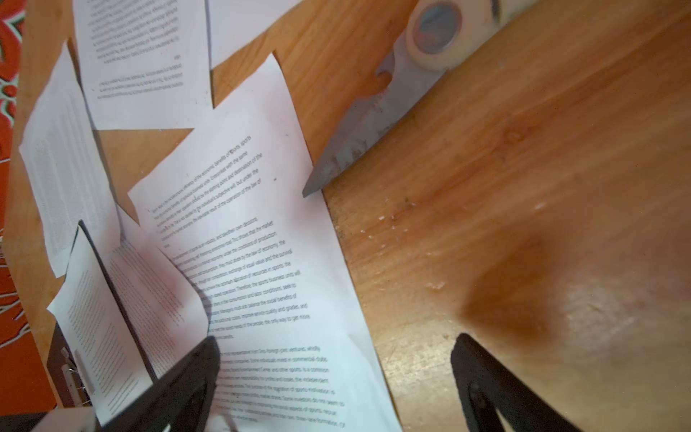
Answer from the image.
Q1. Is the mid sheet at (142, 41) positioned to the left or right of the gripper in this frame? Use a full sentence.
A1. Measured against the claw, the mid sheet at (142, 41) lies left.

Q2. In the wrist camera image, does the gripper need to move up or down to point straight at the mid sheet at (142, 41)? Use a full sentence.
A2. For the jaws to point directly at the mid sheet at (142, 41), the camera frame direction is up.

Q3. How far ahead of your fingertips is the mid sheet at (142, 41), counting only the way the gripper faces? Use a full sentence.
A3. The fingertips would draw even with the mid sheet at (142, 41) after a forward move of 0.170 m.

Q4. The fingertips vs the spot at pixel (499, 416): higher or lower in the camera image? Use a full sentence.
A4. The fingertips are higher in the camera image.

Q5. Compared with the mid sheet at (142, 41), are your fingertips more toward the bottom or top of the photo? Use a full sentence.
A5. The fingertips are closer to the bottom edge than the mid sheet at (142, 41).

